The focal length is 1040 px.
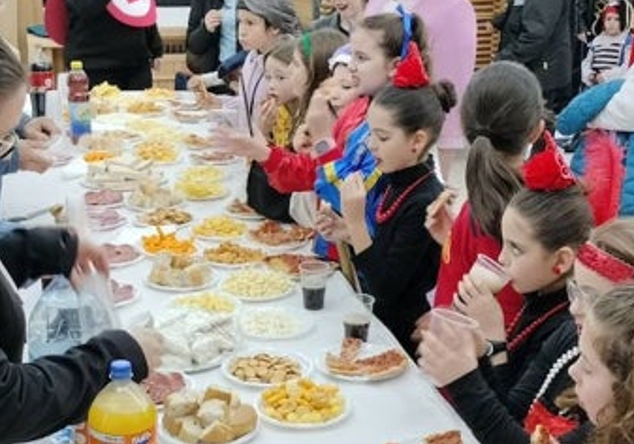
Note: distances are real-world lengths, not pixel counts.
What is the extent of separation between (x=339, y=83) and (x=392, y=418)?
1705mm

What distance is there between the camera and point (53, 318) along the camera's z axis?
2575 mm

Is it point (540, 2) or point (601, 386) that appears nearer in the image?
point (601, 386)

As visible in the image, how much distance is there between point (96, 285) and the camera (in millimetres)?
2553

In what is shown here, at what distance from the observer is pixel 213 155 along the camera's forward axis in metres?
4.77

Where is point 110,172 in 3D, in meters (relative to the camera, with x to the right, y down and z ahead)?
(-0.85, -0.20, 4.36)

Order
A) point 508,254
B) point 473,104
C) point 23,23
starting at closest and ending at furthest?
point 508,254
point 473,104
point 23,23

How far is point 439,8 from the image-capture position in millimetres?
4885

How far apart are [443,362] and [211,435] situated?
1.90 feet

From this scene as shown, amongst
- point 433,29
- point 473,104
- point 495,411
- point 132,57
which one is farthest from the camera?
point 132,57

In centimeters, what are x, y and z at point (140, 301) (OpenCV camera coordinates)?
(-52, 24, 311)

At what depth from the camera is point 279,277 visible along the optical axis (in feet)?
10.8

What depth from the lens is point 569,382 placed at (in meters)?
2.20

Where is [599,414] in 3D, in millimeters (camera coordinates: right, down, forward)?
(483, 330, 1748)

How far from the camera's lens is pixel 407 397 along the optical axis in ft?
8.29

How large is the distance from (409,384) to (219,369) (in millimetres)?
492

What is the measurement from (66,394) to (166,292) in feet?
4.79

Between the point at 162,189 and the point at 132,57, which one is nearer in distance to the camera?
the point at 162,189

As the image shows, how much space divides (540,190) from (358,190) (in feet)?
2.61

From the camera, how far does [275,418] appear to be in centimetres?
238

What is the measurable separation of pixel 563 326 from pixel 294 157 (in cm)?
163

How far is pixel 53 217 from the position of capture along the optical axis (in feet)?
12.4
